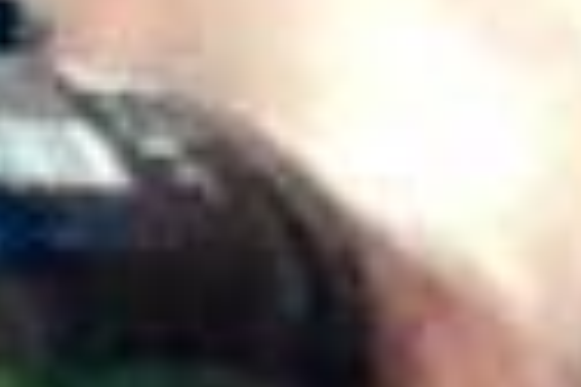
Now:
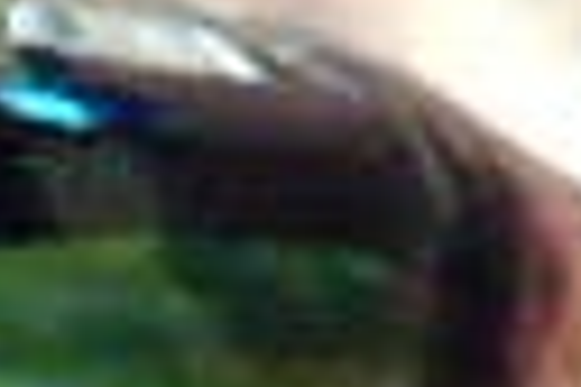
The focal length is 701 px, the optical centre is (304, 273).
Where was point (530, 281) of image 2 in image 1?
[397, 304]
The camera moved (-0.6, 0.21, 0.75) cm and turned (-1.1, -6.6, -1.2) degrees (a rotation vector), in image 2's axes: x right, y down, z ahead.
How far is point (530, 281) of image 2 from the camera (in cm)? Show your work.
Match in image 1: (397, 304)
Lens distortion: too large to triangulate
Depth ≈ 9.9 cm
